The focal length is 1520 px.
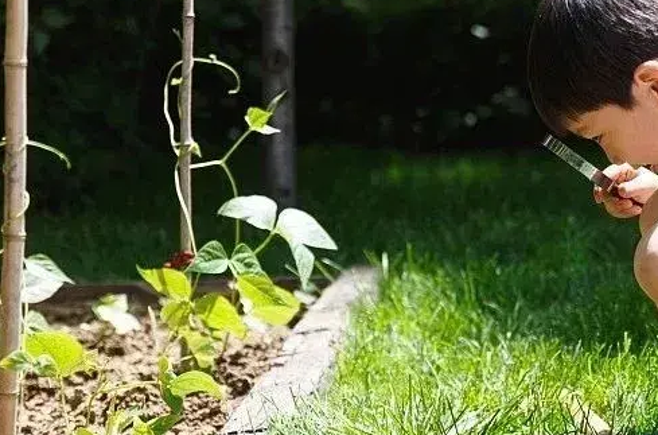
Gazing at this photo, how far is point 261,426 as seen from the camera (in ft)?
7.43

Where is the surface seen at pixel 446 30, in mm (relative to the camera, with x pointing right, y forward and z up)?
(495, 6435, 791)

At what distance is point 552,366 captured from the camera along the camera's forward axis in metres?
2.52

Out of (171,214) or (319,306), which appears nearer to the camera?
(319,306)

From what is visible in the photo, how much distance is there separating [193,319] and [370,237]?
1.24m

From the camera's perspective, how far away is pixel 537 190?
15.7 ft

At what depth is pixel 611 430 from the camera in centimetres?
219

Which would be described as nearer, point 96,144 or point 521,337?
point 521,337

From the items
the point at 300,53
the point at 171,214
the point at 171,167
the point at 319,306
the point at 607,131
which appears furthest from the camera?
the point at 300,53

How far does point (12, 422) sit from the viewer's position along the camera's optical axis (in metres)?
1.90

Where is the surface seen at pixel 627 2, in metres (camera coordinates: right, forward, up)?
(0.40, 2.04, 0.29)

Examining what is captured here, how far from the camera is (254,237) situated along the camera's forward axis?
4064 millimetres

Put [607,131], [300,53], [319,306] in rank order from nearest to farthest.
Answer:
[607,131]
[319,306]
[300,53]

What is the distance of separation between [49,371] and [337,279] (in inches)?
57.7

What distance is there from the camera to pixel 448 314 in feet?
9.68

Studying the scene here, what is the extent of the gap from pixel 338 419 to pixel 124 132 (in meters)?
2.93

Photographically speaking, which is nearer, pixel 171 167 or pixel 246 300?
pixel 246 300

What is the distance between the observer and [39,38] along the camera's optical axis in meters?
4.46

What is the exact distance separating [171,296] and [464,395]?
494 mm

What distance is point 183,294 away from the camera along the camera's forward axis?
2350mm

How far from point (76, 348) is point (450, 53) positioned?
466 cm

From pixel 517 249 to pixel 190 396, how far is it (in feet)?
4.31

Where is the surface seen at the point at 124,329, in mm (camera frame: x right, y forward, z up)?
(-353, 2672, -194)
